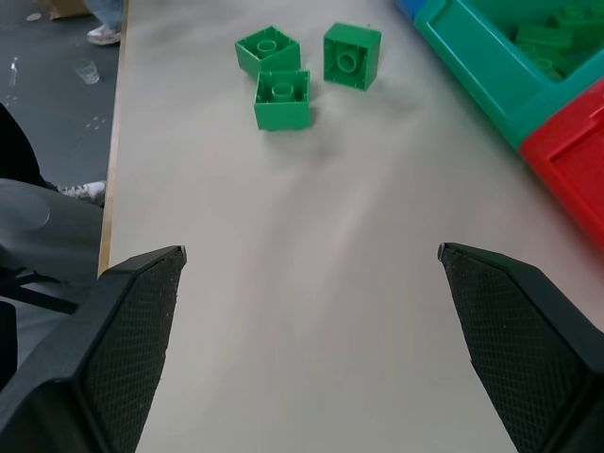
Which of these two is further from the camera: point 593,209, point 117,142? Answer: Point 117,142.
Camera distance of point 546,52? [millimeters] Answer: About 245 mm.
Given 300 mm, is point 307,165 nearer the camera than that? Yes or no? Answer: Yes.
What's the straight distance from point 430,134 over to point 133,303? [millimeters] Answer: About 212 mm.
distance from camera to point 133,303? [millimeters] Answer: About 70 mm.
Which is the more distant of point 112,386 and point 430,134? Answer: Point 430,134.
